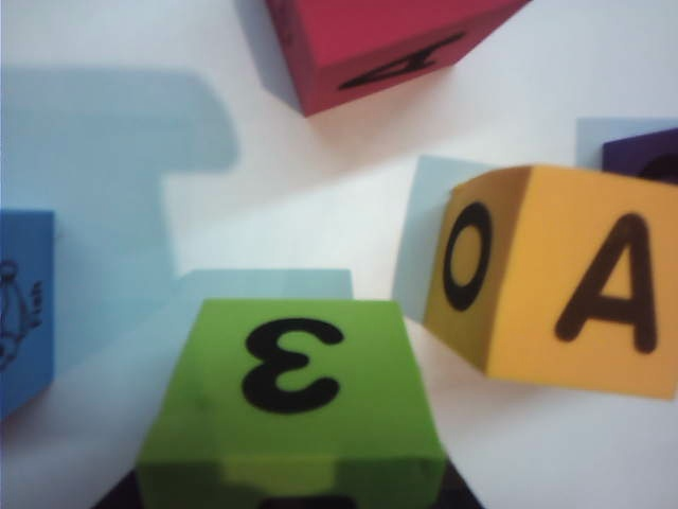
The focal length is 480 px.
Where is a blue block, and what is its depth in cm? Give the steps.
Position in the image: (27, 230)
Edge pixels: (27, 211), (27, 401)
Size in pixels = 401 - 211 = 190 px
Physical size ~ 5.1 cm
Depth = focal length * physical size / size in pixels = 480 * 5.1 / 190 = 12.9 cm
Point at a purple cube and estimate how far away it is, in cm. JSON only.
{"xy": [648, 156], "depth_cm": 14.0}
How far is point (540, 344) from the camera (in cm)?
11.0
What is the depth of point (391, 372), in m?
0.099
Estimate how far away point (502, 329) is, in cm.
10.8
